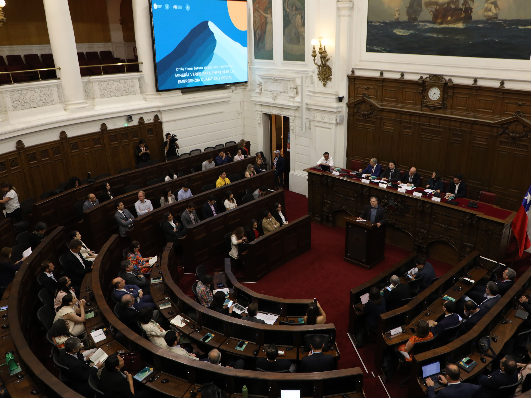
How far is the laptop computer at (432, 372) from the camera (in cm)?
509.0
